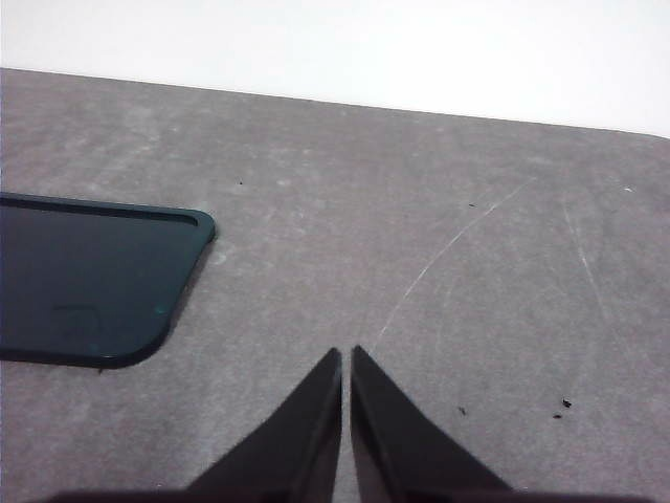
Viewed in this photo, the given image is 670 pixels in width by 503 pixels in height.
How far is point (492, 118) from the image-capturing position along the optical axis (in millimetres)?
708

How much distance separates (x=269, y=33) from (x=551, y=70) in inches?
15.51

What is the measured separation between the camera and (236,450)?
0.076 metres

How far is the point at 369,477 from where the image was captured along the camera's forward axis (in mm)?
95

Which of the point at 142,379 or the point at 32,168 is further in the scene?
the point at 32,168

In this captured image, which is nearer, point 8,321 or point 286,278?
point 8,321

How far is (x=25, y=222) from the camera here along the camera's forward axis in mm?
358

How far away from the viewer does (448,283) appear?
0.352 metres

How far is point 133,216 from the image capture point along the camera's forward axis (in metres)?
0.380

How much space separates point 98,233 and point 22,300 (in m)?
0.081

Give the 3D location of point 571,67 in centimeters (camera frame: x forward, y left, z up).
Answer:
(66.1, -31.7, 25.4)

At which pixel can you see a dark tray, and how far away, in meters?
(90, 279), 0.311 meters

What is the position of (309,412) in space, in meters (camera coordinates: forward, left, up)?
(0.088, 0.006, -0.030)

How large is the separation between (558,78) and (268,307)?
0.576m

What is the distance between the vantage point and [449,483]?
6.7 cm

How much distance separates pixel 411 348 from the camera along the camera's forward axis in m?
0.292

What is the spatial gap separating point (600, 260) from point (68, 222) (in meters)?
0.430

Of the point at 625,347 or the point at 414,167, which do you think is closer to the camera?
the point at 625,347
